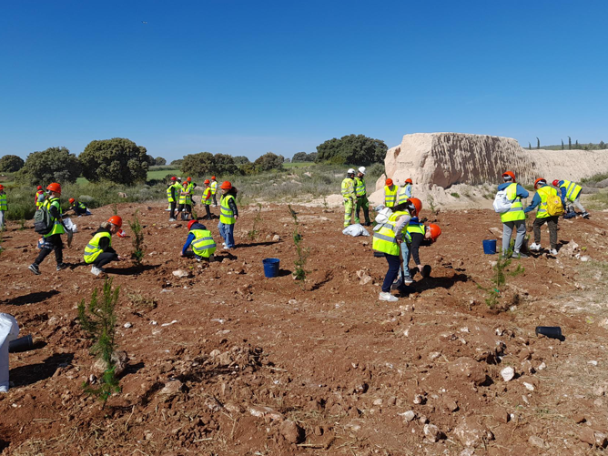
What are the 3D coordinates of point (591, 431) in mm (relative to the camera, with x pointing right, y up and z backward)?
(2105, -1495, -3055)

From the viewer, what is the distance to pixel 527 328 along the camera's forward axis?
5041mm

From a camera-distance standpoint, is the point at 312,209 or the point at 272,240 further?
the point at 312,209

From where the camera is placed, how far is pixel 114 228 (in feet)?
24.1

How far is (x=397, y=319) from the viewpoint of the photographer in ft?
16.8

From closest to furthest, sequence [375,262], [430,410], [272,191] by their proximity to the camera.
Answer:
1. [430,410]
2. [375,262]
3. [272,191]

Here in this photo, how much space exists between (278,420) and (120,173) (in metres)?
33.4

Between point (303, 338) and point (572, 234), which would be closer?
point (303, 338)

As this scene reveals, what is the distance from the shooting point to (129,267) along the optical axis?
786 centimetres

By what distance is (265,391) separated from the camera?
11.7ft

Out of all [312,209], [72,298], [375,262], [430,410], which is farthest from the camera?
[312,209]

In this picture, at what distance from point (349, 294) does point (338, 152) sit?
1867 inches

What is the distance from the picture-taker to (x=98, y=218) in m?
15.6

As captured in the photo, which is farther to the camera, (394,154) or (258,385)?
(394,154)

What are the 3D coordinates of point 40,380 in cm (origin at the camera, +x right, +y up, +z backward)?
(-241, -140, -370)

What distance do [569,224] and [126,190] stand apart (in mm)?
24245

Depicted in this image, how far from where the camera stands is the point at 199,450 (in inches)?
113

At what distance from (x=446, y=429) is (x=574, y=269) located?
226 inches

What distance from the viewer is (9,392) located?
11.3 feet

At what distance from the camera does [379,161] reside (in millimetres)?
52078

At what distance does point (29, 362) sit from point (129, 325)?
119cm

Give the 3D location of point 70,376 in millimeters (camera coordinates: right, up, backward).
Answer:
(-2170, -1378, -3771)

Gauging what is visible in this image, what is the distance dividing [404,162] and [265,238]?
8847mm
